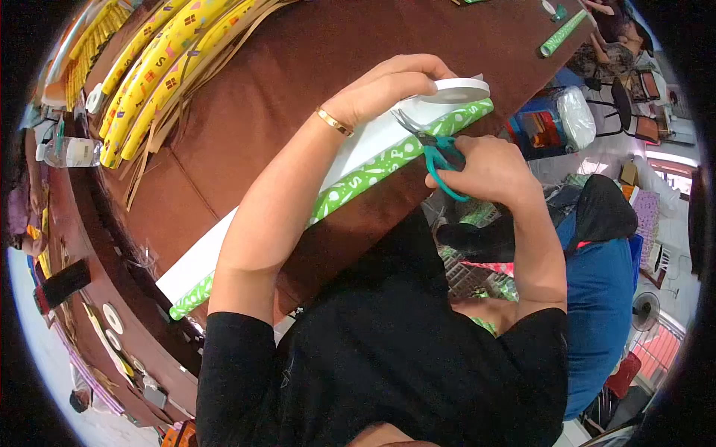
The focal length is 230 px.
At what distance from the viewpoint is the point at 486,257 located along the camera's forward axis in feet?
3.823

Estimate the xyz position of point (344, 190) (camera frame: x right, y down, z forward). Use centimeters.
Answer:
(-1.7, -4.1, 29.0)

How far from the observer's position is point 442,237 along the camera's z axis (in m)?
1.137

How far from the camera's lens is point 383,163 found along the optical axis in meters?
0.287

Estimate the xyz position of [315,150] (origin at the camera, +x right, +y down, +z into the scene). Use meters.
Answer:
(-0.040, -0.069, 0.208)

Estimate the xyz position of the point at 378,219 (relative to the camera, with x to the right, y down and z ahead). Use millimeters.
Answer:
(31, -5, 331)

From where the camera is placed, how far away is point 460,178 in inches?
9.40

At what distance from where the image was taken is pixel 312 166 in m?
0.216

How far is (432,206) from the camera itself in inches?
44.06

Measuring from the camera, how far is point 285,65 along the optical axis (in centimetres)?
27.6

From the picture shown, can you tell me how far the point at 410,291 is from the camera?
0.391m

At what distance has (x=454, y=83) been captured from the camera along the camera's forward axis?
173 mm
